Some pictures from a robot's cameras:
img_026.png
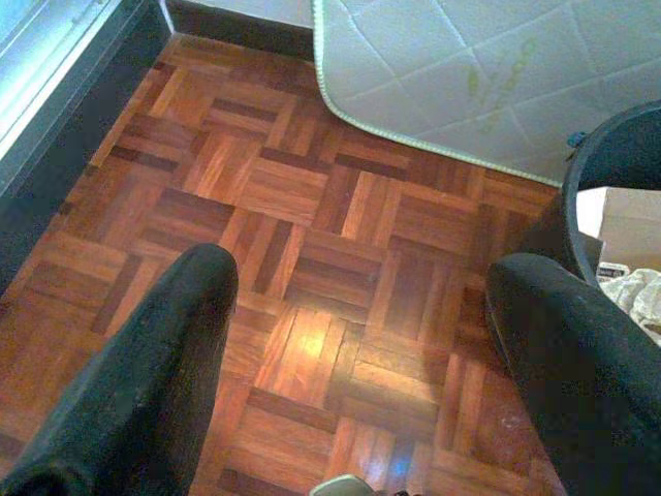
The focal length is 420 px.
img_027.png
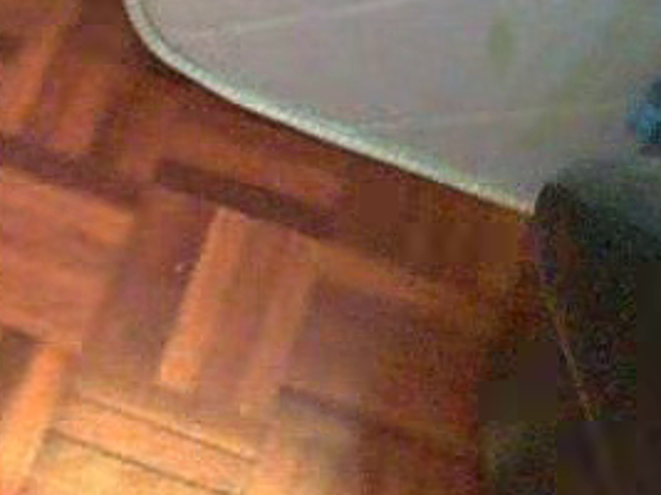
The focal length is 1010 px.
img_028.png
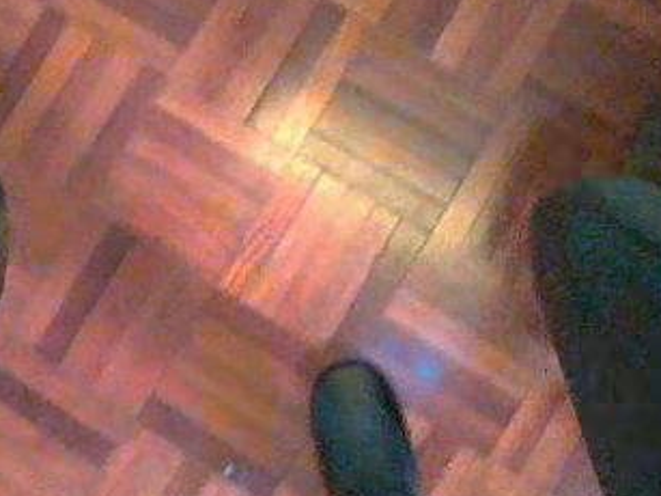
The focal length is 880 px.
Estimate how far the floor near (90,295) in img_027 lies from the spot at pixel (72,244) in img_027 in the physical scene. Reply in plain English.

The estimated distance from the floor near (90,295) in img_027 to the spot at pixel (72,244) in img_027 is 4 centimeters.

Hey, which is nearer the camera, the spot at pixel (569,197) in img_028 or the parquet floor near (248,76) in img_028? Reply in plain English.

Of the spot at pixel (569,197) in img_028 and the parquet floor near (248,76) in img_028, the shallower in depth is the spot at pixel (569,197) in img_028.

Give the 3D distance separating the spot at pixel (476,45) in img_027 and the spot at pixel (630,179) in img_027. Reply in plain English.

The estimated distance from the spot at pixel (630,179) in img_027 to the spot at pixel (476,45) in img_027 is 44 centimeters.

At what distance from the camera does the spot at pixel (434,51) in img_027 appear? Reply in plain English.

From the lens, the spot at pixel (434,51) in img_027 is about 54 centimeters away.

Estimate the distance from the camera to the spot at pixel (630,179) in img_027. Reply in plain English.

The range from the camera to the spot at pixel (630,179) in img_027 is 10 centimeters.

